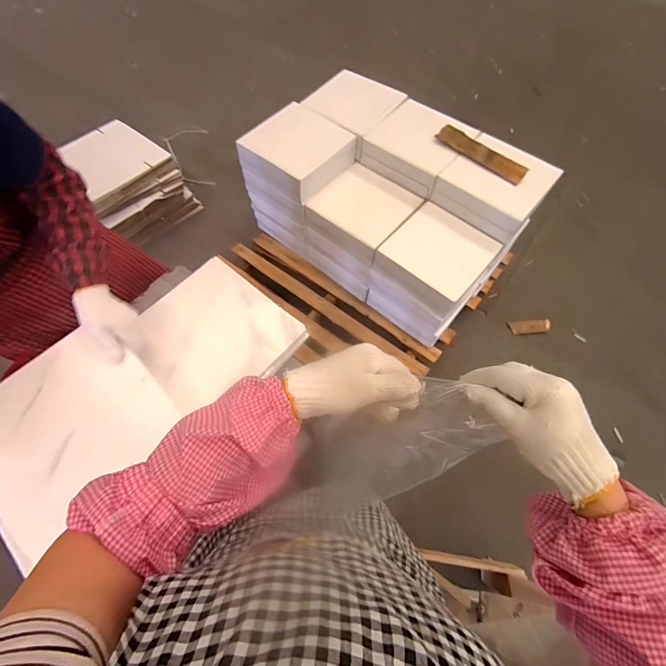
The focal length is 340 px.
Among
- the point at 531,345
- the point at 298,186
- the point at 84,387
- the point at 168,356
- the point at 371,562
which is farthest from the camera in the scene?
the point at 531,345

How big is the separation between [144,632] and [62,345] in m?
0.55

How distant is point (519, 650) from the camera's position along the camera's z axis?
433mm

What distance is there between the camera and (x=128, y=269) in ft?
2.72

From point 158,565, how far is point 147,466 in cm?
8.0

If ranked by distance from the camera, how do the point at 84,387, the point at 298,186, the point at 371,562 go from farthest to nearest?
1. the point at 298,186
2. the point at 84,387
3. the point at 371,562

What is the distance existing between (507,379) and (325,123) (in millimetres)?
1298

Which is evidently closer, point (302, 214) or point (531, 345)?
point (302, 214)

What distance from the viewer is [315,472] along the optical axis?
659mm

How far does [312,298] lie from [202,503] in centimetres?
121.6

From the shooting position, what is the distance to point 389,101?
1404 millimetres

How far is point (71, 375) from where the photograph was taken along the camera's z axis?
579 millimetres

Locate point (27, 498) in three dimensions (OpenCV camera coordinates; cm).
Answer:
(-49.1, 26.6, 55.4)

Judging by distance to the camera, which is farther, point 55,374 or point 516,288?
point 516,288

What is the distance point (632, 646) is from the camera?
0.25 metres

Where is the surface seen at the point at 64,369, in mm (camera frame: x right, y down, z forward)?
(-451, 62, 579)

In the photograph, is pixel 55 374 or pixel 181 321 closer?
pixel 55 374

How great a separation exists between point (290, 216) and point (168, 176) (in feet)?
2.20

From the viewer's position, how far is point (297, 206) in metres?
1.30

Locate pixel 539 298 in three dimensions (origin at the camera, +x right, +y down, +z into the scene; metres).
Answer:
(0.970, -0.162, 1.617)

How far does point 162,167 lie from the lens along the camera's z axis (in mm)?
1548

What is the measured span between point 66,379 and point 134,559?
44.0 cm

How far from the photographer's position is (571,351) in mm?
1590
